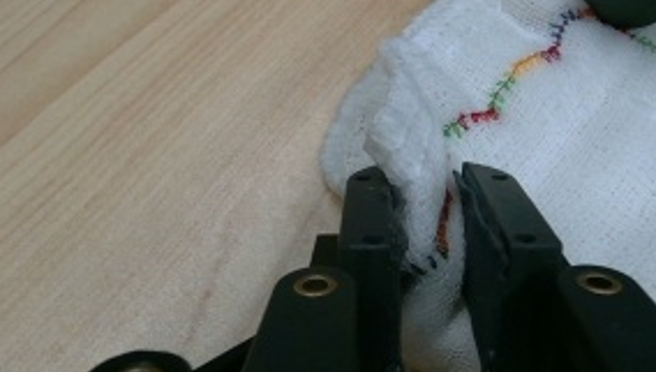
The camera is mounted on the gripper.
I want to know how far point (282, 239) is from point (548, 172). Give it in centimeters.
5.9 cm
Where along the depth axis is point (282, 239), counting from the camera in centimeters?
11.2 cm
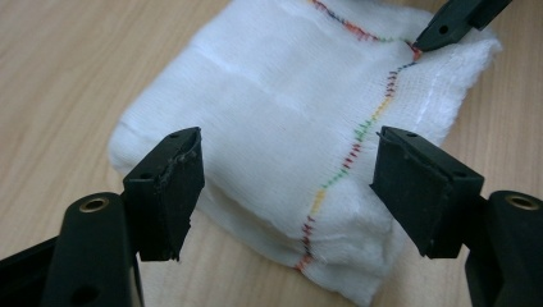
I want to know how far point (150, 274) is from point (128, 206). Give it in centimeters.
7.3 cm
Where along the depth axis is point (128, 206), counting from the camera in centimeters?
6.9 cm
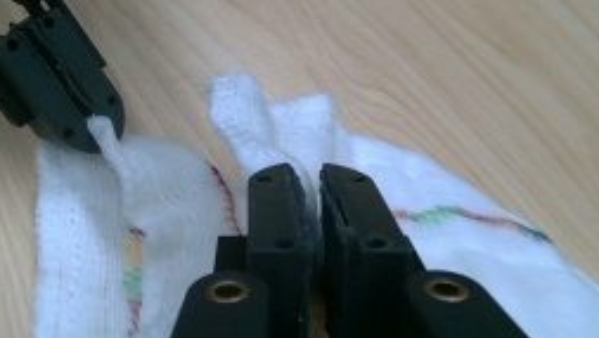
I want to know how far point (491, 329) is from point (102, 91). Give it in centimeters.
12.2 cm
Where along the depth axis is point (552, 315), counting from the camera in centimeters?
17.1 cm
